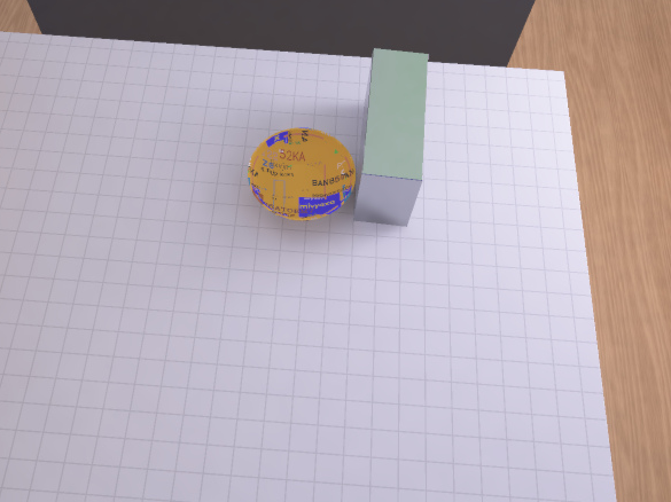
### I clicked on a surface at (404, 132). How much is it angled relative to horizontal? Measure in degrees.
About 0 deg.

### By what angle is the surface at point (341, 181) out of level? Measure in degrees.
About 41 deg.

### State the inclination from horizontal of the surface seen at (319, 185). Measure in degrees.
About 1 deg.

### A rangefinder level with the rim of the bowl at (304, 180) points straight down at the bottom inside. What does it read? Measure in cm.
About 4.0 cm.

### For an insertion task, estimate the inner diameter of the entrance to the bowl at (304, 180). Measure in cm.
About 16.2 cm.

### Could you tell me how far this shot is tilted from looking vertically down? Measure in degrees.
About 25 deg.

